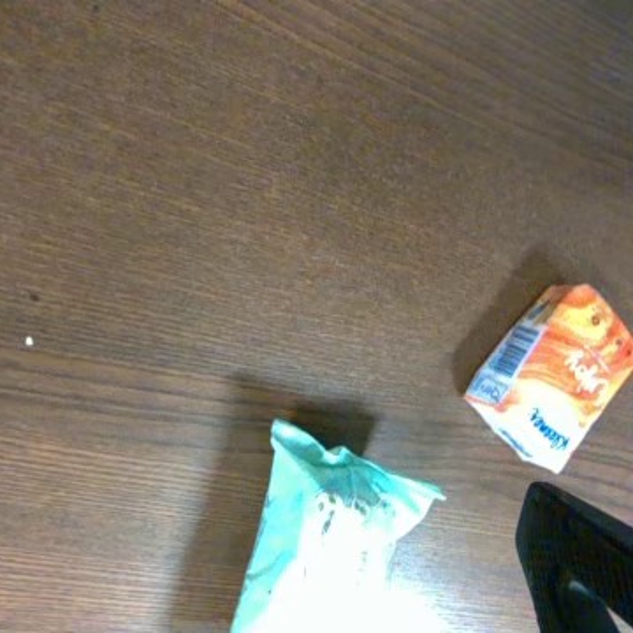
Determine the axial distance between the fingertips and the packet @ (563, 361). 153 mm.
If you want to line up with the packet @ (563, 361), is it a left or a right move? Right.
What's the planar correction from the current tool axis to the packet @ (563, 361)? 146 mm to the right / 59 mm down.
